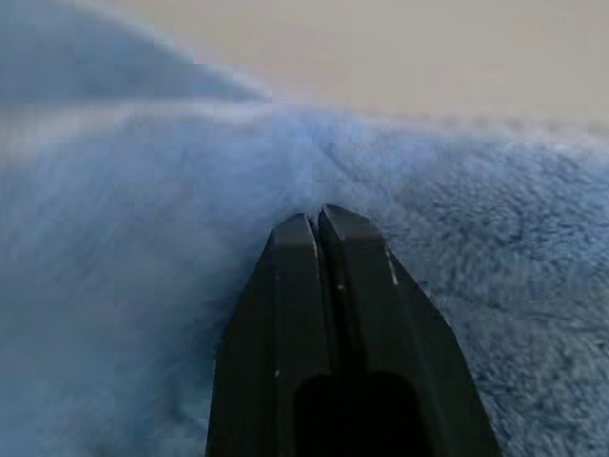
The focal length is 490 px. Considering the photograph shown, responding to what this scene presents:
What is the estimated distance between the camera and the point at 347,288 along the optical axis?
0.232 ft

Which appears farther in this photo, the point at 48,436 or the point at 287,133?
the point at 287,133

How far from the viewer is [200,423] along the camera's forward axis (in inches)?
3.04

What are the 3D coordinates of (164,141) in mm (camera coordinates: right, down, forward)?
(-29, -18, 97)

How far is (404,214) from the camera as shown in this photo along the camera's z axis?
100 mm

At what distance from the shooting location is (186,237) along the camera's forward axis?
0.09m

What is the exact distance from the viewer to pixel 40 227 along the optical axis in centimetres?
8.3

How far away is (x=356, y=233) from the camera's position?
7.9 cm

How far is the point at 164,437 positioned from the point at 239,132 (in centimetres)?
6.0

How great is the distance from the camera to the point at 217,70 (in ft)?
0.41

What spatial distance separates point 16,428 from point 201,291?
3.7 cm

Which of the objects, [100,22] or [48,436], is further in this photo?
[100,22]

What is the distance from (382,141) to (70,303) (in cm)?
6.9

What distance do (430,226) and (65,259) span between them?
2.70 inches

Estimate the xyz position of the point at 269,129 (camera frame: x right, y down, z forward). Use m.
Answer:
(-0.008, -0.022, 0.105)

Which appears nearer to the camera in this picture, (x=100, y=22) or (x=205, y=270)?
(x=205, y=270)

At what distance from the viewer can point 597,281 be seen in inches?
3.47

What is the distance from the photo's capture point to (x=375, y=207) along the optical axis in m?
0.10

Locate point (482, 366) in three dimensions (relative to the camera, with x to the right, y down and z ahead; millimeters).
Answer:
(29, 22, 83)

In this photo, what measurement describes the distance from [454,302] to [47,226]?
74 millimetres
